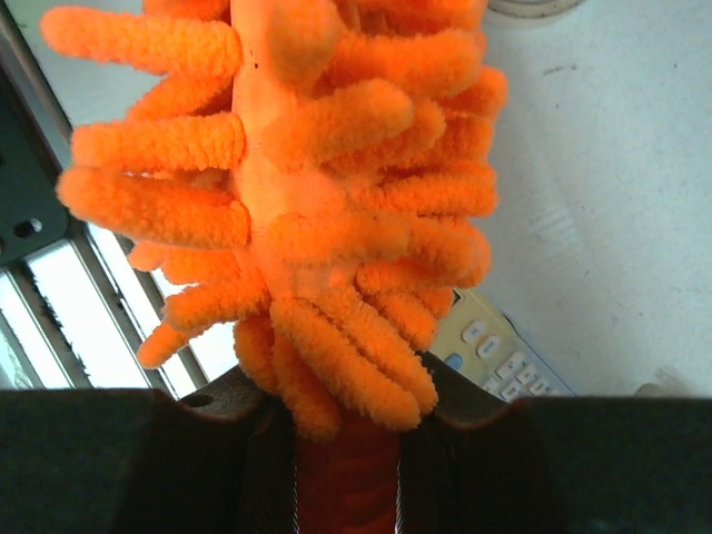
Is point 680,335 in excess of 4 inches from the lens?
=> Yep.
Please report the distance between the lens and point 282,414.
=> 0.080 meters.
